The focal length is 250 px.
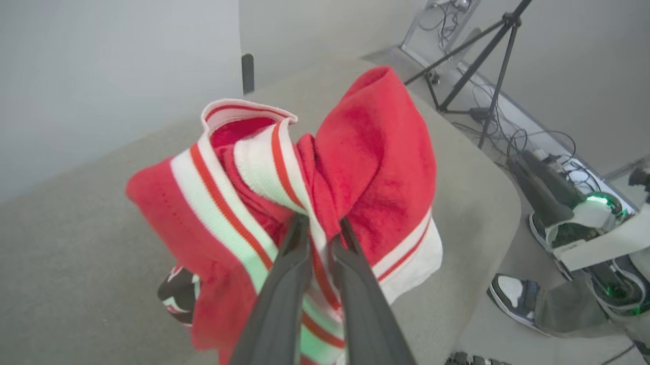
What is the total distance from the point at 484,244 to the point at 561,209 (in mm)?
176

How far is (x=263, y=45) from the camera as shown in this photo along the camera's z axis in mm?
705

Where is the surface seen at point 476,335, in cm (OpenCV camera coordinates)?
(46.3, 48.2, 73.1)

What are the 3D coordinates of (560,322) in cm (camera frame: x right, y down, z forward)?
(69.5, 42.9, 68.2)

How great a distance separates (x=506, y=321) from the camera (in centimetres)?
77.1

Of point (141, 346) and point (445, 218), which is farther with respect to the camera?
point (445, 218)

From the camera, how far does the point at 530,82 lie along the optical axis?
3.966 ft

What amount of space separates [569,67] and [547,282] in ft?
3.105

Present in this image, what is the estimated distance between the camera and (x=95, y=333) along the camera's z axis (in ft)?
0.736

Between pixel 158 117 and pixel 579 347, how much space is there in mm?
1440

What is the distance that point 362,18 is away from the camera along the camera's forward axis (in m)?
0.933

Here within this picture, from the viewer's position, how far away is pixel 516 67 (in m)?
1.215

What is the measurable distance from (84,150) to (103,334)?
403 millimetres

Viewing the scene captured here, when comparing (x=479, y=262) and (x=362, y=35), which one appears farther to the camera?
(x=362, y=35)

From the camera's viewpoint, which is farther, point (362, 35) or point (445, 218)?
point (362, 35)

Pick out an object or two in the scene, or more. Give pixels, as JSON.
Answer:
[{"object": "garment", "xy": [375, 152]}]

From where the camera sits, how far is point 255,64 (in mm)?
730

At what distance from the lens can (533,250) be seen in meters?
0.930
